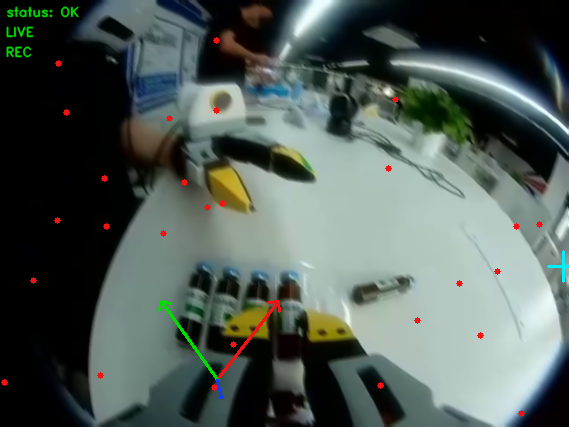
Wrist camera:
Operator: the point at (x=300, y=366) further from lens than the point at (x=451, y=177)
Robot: Nope.
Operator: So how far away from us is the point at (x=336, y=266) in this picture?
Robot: Close to 18.3 cm.
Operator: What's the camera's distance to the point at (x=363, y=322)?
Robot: Close to 13.8 cm.
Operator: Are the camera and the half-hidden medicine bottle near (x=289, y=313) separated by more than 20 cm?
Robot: Nope.
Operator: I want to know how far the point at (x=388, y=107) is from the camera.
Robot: 288.2 cm.
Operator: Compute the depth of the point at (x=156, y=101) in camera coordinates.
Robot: Approximately 125.1 cm.
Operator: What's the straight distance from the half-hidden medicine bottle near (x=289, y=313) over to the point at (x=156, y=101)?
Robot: Just about 221.0 cm.
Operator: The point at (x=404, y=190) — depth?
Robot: That's 33.0 cm.
